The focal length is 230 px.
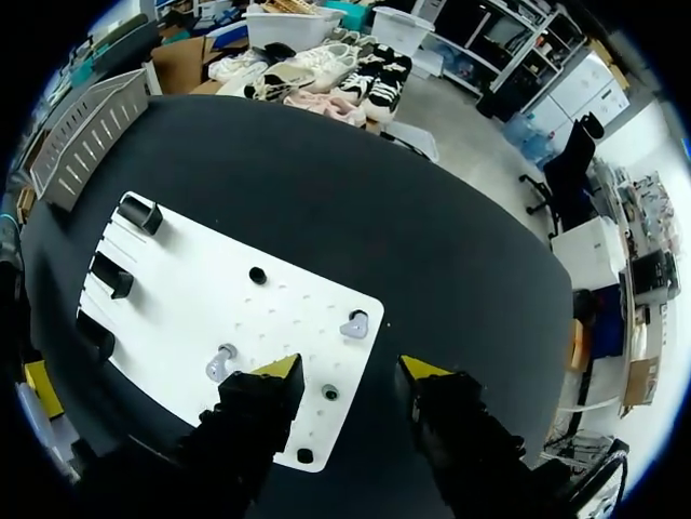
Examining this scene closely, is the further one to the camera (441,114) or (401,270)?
(441,114)

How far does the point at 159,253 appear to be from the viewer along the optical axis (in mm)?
146

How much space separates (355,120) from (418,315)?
18.97 inches

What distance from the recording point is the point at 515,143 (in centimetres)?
173.9

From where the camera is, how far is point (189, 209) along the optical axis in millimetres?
170

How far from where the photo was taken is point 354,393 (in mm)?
163

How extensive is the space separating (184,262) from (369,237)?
16.3 cm

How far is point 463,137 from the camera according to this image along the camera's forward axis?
4.999ft

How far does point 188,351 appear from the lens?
0.445 feet

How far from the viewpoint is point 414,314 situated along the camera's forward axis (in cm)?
19.2

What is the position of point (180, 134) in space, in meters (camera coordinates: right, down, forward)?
(-0.211, -0.170, 0.185)

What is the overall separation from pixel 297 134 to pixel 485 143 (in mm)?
2181

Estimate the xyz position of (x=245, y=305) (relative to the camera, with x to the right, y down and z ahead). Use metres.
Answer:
(-0.078, 0.025, 0.156)

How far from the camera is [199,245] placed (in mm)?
157

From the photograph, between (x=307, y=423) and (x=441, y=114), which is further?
(x=441, y=114)

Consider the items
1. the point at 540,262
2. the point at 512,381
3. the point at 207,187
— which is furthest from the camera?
the point at 540,262

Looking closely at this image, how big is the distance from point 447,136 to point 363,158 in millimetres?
1733

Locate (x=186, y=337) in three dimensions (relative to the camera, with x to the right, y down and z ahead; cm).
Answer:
(-12.7, 5.1, 13.8)

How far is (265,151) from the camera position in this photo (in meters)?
0.201

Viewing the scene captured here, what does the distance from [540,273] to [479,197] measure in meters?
0.152

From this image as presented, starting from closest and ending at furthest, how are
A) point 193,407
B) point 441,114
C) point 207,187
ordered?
point 193,407 → point 207,187 → point 441,114

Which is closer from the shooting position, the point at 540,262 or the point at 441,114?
the point at 540,262

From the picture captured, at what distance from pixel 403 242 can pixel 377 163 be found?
0.309 feet
